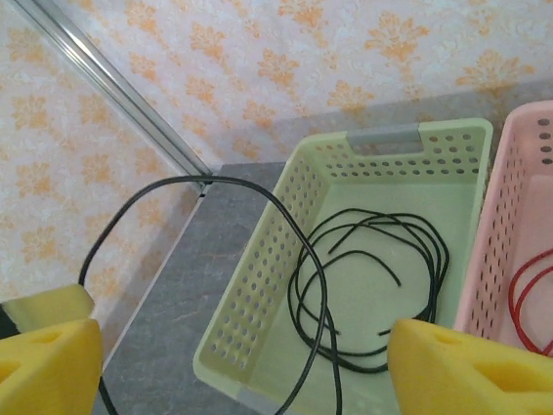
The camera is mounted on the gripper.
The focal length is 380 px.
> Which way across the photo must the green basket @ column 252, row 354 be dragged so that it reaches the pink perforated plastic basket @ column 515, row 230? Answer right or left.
right
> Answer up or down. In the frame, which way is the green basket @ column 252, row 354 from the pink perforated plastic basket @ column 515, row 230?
down
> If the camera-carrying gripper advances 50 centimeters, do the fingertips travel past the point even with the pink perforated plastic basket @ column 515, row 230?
Yep.
